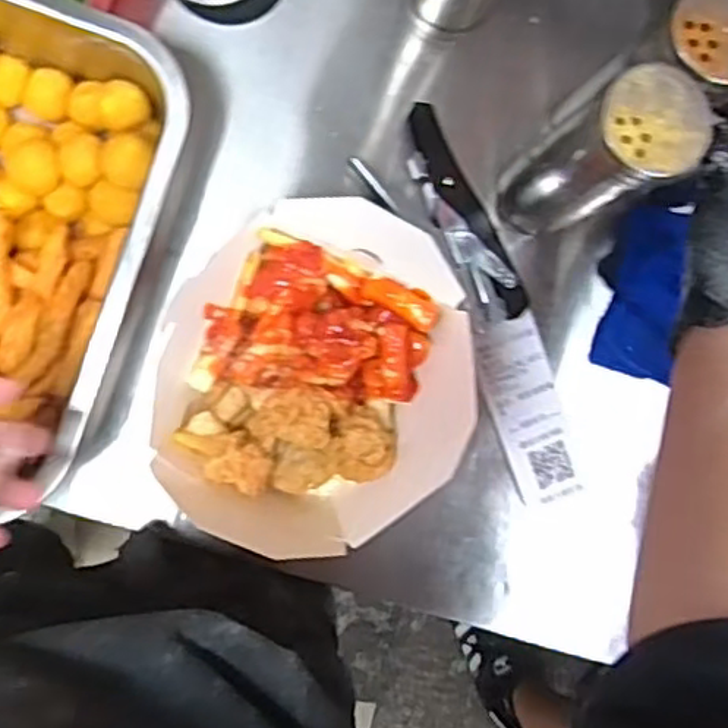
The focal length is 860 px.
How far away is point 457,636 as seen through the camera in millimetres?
1422

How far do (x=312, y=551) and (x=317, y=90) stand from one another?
77.8 centimetres

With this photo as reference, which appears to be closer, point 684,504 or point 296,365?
point 684,504

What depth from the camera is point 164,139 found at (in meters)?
0.516

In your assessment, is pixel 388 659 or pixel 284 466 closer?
pixel 284 466

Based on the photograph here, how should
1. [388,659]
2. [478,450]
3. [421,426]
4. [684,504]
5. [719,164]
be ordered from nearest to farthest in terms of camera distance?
[684,504] < [719,164] < [421,426] < [478,450] < [388,659]

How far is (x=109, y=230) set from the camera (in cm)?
56.8

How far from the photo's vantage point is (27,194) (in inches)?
22.47

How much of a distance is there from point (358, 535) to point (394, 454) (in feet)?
0.184

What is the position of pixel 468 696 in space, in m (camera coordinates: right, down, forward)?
(0.171, 0.546, 1.439)

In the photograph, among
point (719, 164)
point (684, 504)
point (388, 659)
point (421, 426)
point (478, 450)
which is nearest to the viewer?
point (684, 504)

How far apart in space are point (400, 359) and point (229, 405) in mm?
122

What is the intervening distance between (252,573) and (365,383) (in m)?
0.144

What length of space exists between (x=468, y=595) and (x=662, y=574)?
0.730ft

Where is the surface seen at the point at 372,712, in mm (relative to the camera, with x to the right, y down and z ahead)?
(14, 557, 1401)

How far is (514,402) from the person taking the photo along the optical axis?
0.646 m

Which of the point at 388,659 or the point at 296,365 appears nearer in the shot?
the point at 296,365

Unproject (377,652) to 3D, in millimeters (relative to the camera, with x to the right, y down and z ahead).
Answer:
(21, 466, 1412)

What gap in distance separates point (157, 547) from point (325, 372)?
0.523 feet

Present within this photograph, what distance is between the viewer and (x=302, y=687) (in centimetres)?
40.7

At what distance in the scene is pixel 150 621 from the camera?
416 millimetres

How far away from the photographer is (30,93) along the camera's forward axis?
577 millimetres

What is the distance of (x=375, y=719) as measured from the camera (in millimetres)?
1396
